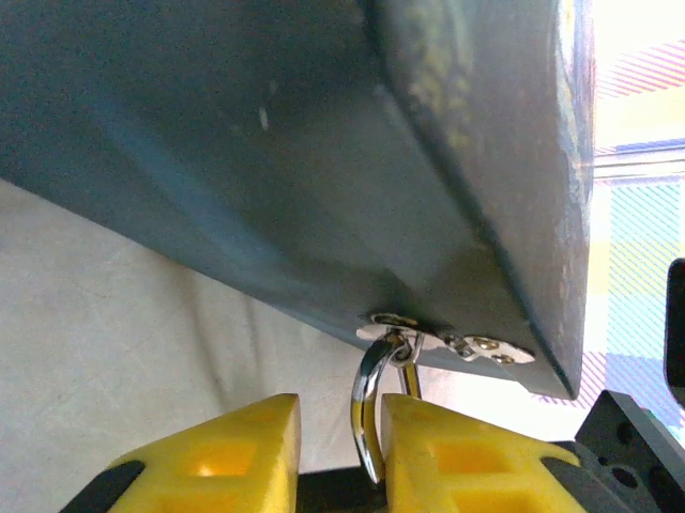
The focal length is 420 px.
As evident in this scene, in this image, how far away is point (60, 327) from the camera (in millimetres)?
76

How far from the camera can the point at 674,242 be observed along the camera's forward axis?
2.014 feet

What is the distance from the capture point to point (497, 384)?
0.361m

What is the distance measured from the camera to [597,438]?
0.134m

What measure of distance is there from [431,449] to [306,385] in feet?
0.248

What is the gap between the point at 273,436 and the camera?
0.070 m

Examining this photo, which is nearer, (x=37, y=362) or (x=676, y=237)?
(x=37, y=362)

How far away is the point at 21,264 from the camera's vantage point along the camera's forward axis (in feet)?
0.233

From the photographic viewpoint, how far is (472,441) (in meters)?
0.070

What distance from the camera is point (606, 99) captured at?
53.8 centimetres

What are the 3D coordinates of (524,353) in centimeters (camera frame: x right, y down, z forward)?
(3.9, 2.0, 8.6)

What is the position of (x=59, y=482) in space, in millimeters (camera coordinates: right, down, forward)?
(-51, 41, 77)

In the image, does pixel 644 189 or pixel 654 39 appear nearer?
pixel 654 39

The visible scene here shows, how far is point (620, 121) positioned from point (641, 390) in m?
0.380

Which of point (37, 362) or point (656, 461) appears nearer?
point (37, 362)

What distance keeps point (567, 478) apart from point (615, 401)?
9.5cm

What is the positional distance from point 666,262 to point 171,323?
737 mm
